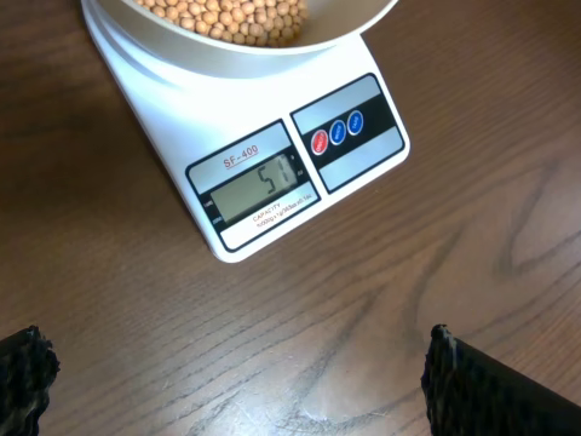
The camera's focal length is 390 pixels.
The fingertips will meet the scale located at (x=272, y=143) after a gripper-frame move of two centimetres to the right, one centimetre up and sixteen centimetres forward.
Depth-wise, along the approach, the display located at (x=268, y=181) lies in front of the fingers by fifteen centimetres.
